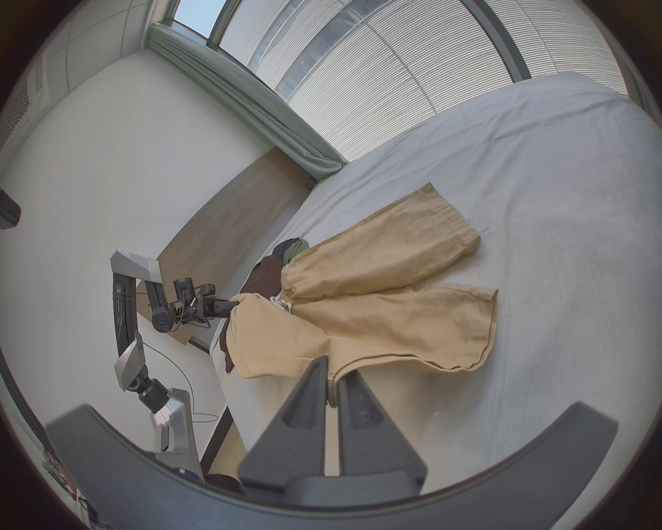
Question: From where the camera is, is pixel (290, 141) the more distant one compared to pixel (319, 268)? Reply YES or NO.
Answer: YES

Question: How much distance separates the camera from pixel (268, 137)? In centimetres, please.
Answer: 113.1 cm.

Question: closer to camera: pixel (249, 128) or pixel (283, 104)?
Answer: Pixel (283, 104), I think.

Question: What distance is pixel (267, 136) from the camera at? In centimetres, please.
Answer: Maybe 112.1 cm.

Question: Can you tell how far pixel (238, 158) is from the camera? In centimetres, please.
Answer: I'd estimate 110.2 cm.

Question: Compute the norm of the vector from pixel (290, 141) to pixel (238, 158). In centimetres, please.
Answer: My estimate is 40.2 cm.

